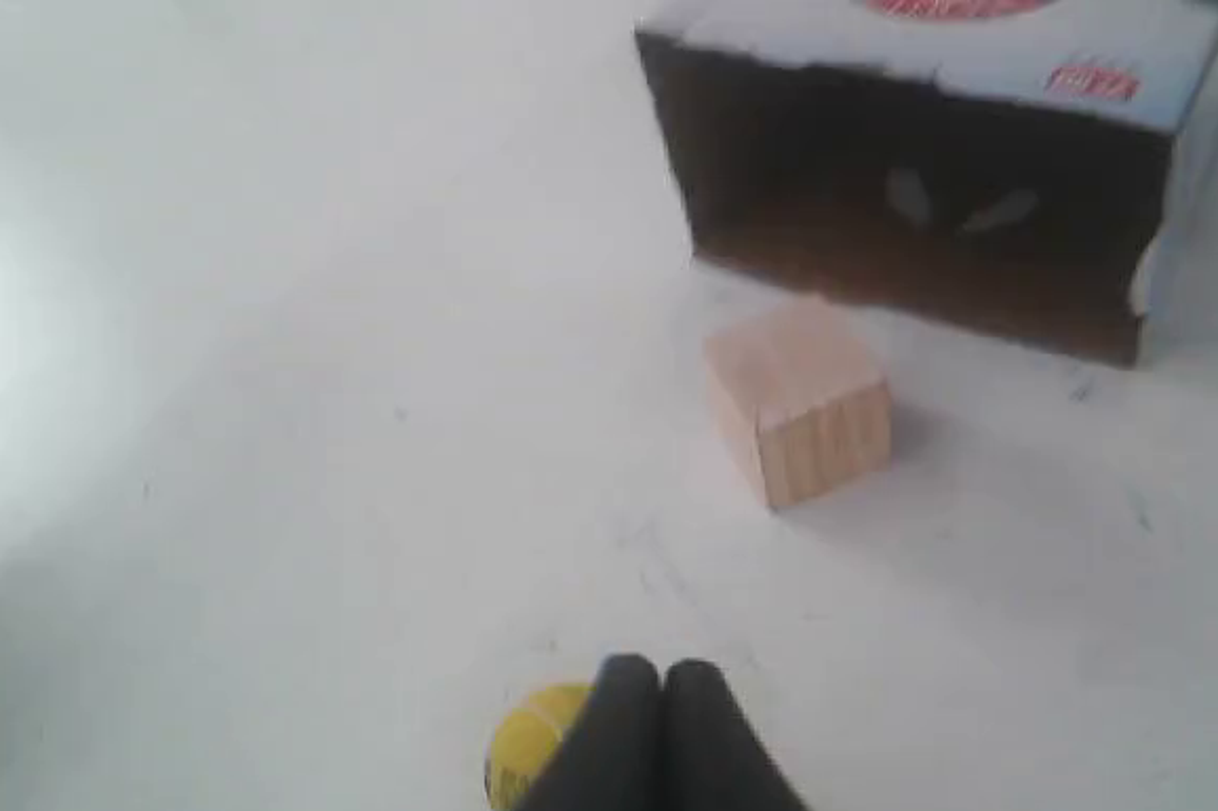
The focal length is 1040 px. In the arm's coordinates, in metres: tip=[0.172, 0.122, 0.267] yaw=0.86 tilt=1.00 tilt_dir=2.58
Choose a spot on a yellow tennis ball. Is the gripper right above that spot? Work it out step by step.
Yellow tennis ball: pixel (529, 736)
Where the gripper would land: below the image
Offset right in the image ~ -0.088 m
Offset up in the image ~ 0.087 m
Image right, in the arm's axes = (cos(yaw), sin(yaw)) = (cos(0.86), sin(0.86)) = (0.652, 0.758)
Image up, in the arm's axes = (-sin(yaw), cos(yaw)) = (-0.758, 0.652)
Move = offset right * image right + offset up * image up = -0.088 * (0.652, 0.758) + 0.087 * (-0.758, 0.652) = (-0.123, -0.010) m
Goal = tip + move = (0.172, 0.122) + (-0.123, -0.010) = (0.049, 0.112) m
Distance to move = sqrt((-0.123)**2 + (-0.010)**2) = 0.123 m
Lined up (within 0.02 m)? 0.123 >= 0.02, so no
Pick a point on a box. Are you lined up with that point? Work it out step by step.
Box: pixel (938, 110)
Where the gripper would land: below the image
Offset right in the image ~ 0.082 m
Offset up in the image ~ 0.319 m
Image right, in the arm's axes = (cos(yaw), sin(yaw)) = (cos(0.86), sin(0.86)) = (0.652, 0.758)
Image up, in the arm's axes = (-sin(yaw), cos(yaw)) = (-0.758, 0.652)
Move = offset right * image right + offset up * image up = 0.082 * (0.652, 0.758) + 0.319 * (-0.758, 0.652) = (-0.188, 0.270) m
Goal = tip + move = (0.172, 0.122) + (-0.188, 0.270) = (-0.016, 0.392) m
Distance to move = sqrt((-0.188)**2 + 0.270**2) = 0.329 m
Lined up (within 0.02 m)? 0.329 >= 0.02, so no
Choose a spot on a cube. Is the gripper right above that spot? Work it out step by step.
Cube: pixel (797, 384)
Where the gripper would land: below the image
Offset right in the image ~ 0.013 m
Offset up in the image ~ 0.228 m
Image right, in the arm's axes = (cos(yaw), sin(yaw)) = (cos(0.86), sin(0.86)) = (0.652, 0.758)
Image up, in the arm's axes = (-sin(yaw), cos(yaw)) = (-0.758, 0.652)
Move = offset right * image right + offset up * image up = 0.013 * (0.652, 0.758) + 0.228 * (-0.758, 0.652) = (-0.164, 0.159) m
Goal = tip + move = (0.172, 0.122) + (-0.164, 0.159) = (0.008, 0.281) m
Distance to move = sqrt((-0.164)**2 + 0.159**2) = 0.228 m
Lined up (within 0.02 m)? 0.228 >= 0.02, so no
